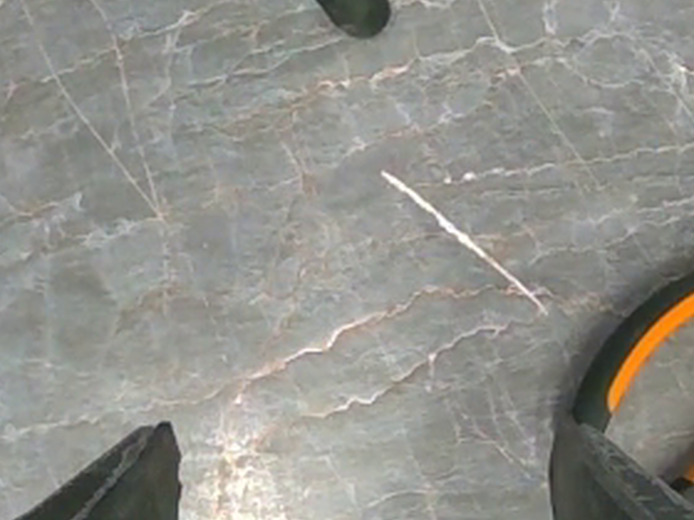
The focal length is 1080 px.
The depth of the spot at pixel (157,162) is 35.9 centimeters.
Looking through the camera, the spot at pixel (293,1) is about 36.4 centimeters away.
Going straight from the spot at pixel (157,162) to the spot at pixel (70,204) covers 3.2 centimeters.
